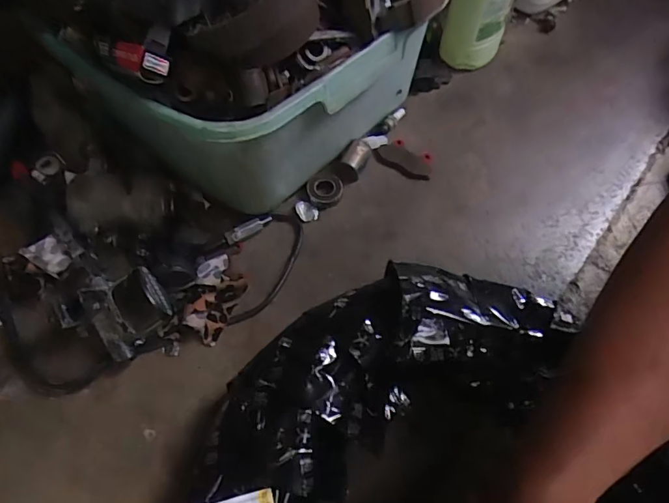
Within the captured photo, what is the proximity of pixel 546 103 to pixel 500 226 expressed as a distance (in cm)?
24.5

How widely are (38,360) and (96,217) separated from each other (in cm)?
14.5

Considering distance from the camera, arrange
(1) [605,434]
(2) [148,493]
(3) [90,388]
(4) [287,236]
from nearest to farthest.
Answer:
1. (1) [605,434]
2. (2) [148,493]
3. (3) [90,388]
4. (4) [287,236]

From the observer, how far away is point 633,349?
10.13 inches

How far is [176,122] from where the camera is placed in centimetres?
39.2

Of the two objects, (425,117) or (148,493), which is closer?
(148,493)

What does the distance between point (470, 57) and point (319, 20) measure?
1.026ft

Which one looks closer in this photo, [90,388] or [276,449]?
[276,449]

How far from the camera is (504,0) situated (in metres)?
0.61

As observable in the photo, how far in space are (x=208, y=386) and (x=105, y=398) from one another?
0.09 meters

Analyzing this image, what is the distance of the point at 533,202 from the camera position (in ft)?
1.84

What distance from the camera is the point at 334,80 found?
0.43 meters

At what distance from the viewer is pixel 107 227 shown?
0.49 metres

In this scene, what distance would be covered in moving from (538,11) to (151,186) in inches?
26.00

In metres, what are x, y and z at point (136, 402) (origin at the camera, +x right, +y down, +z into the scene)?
(-0.181, 0.138, 0.434)

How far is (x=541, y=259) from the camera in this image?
0.52 metres

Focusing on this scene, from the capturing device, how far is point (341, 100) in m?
0.44

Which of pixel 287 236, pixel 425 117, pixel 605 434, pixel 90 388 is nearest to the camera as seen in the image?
pixel 605 434

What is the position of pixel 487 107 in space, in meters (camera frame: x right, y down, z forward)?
(0.209, -0.196, 0.647)

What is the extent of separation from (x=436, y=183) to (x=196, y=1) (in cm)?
32.1

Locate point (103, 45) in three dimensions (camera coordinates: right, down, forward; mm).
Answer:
(-199, -178, 410)

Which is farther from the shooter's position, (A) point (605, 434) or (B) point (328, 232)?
(B) point (328, 232)

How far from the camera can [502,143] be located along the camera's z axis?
2.005ft
